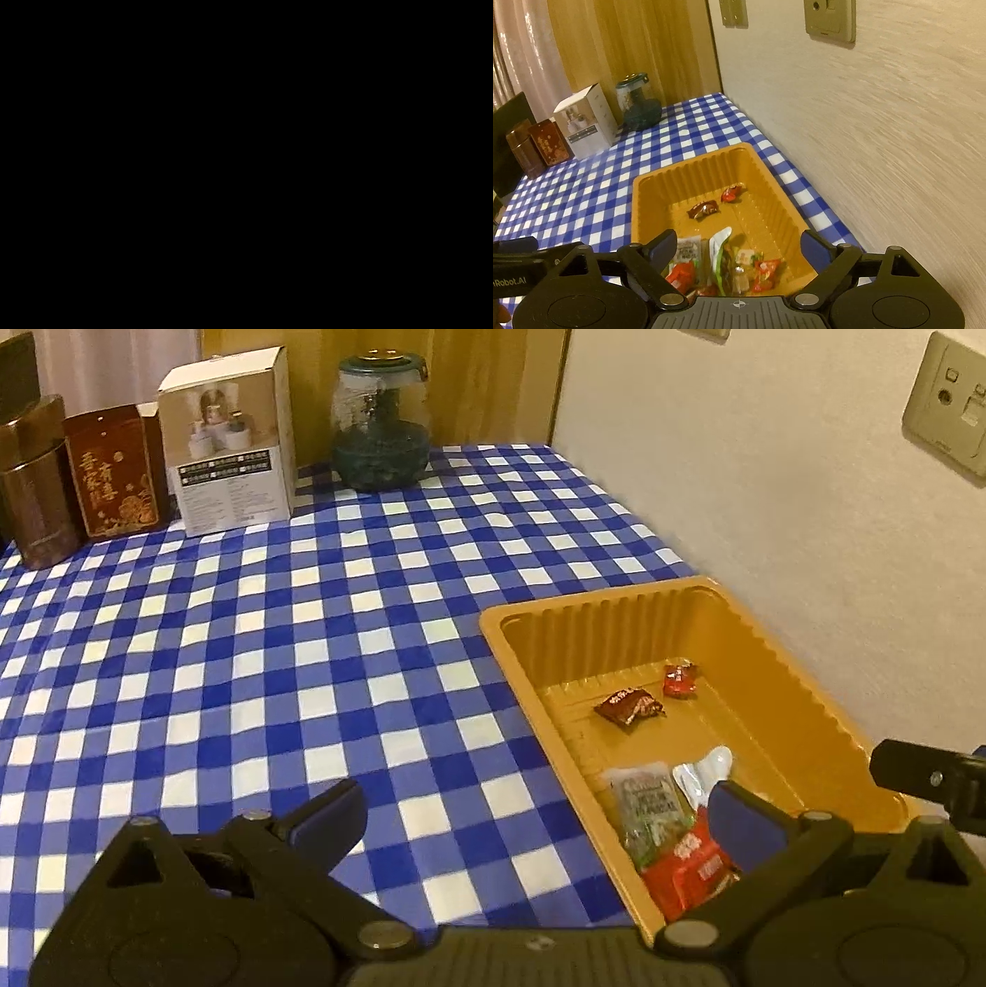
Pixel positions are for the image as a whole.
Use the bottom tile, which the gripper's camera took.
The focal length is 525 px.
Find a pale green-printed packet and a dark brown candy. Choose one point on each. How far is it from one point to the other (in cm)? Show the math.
Pale green-printed packet: at (646, 802), depth ≈ 30.9 cm
Dark brown candy: at (627, 706), depth ≈ 38.3 cm
Offset across the image ≈ 5.3 cm
Depth offset = 38.3 − 30.9 = 7.4 cm
Straight-line distance = √(offset across the image² + depth offset²) = √(5.3² + 7.4²) = 9.1 cm
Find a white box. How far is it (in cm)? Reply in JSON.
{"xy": [231, 440], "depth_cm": 45.2}
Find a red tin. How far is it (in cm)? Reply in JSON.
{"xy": [114, 477], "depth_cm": 43.4}
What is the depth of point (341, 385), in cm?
51.6
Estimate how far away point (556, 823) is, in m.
0.321
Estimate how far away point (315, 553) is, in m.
0.505
